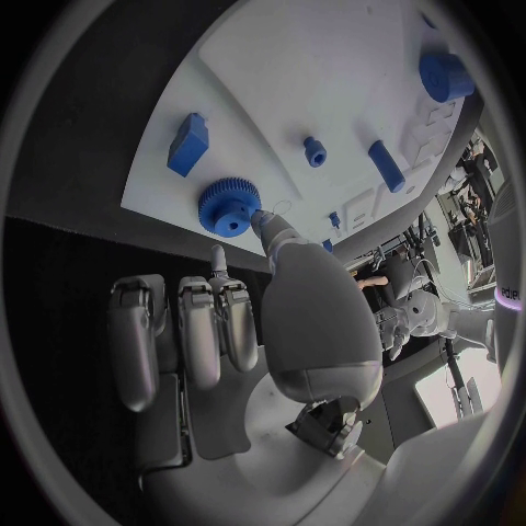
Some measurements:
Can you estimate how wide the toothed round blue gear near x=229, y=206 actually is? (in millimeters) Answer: approx. 55 mm
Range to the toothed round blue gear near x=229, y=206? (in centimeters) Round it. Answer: approx. 12 cm
